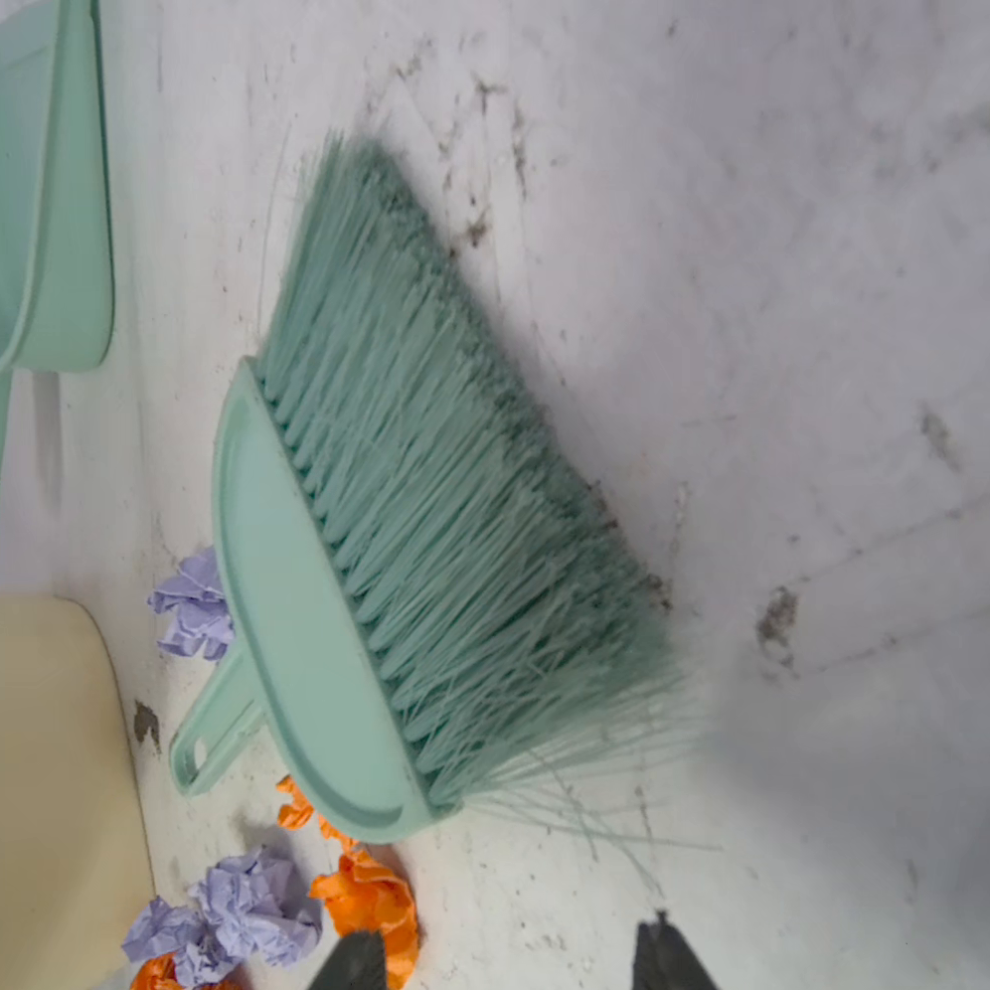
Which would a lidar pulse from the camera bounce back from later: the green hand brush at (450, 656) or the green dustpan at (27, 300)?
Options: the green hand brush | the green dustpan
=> the green dustpan
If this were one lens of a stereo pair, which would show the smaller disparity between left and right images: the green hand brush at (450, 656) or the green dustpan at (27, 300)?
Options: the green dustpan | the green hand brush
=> the green dustpan
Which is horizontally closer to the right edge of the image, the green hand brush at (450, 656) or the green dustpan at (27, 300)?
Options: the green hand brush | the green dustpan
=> the green hand brush
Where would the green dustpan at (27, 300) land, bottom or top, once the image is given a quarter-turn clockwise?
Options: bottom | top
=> top
